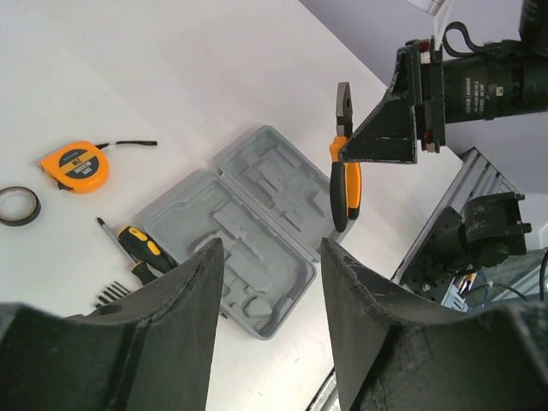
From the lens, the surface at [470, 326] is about 41 mm away.
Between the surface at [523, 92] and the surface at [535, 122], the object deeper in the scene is the surface at [535, 122].
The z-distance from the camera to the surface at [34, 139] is 395 mm.
